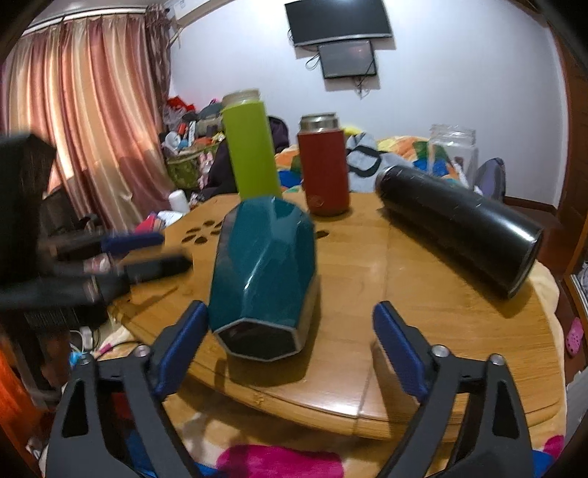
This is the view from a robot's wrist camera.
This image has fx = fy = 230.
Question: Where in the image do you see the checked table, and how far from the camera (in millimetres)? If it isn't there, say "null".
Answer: null

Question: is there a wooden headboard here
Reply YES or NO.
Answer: NO

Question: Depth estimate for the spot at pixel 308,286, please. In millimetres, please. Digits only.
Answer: 122

